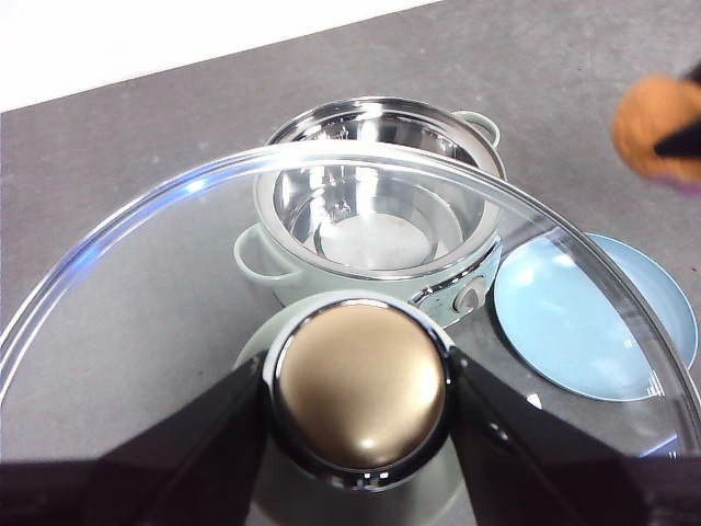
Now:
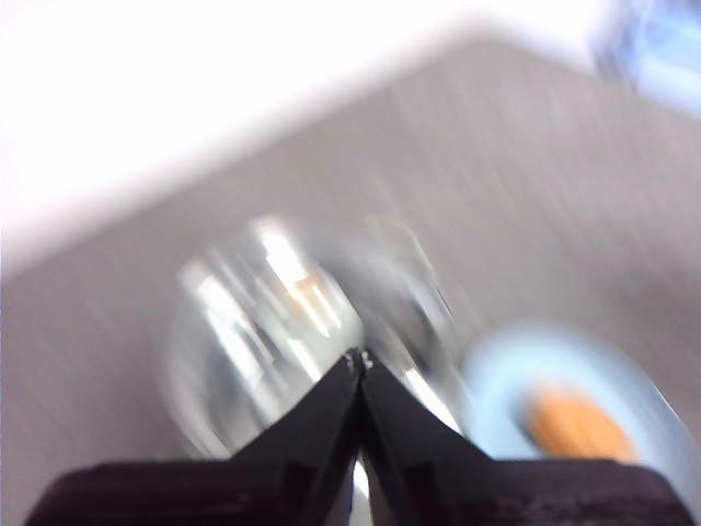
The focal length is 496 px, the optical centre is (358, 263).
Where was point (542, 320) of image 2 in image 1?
[598, 229]
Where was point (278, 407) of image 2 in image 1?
[337, 238]
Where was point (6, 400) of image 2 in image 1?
[112, 190]
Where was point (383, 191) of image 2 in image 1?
[475, 84]
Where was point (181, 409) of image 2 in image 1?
[260, 204]
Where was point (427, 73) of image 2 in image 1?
out of view
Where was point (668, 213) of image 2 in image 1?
out of view
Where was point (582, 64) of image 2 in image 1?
out of view
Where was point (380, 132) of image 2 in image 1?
[487, 27]
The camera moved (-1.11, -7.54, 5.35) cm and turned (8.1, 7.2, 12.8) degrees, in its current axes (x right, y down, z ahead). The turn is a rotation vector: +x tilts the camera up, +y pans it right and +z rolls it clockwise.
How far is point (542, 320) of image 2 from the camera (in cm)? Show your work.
In image 1: (598, 229)
Lens distortion: small
Without the rotation = (598, 229) rotated by (-8.1, -7.2, -12.8) degrees = (519, 256)
Parallax in y = 256 - 320 = -64 px
Pixels from centre = 256 - 263 = -7 px
Depth = (focal length * move down - pixels from centre * move ahead) / parallax = (496 * (-7.54) - (-7) * 5.35) / (-64) = (-3739.84 - (-37.45)) / (-64) = -3702.39 / (-64) = 57.8 cm
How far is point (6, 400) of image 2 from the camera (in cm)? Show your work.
In image 1: (112, 190)
Lens distortion: small
Without the rotation = (112, 190) rotated by (-8.1, -7.2, -12.8) degrees = (27, 325)
Parallax in y = 325 - 400 = -75 px
Pixels from centre = 325 - 263 = 62 px
Depth = (focal length * move down - pixels from centre * move ahead) / parallax = (496 * (-7.54) - 62 * 5.35) / (-75) = (-3739.84 - 331.7) / (-75) = -4071.54 / (-75) = 54.3 cm
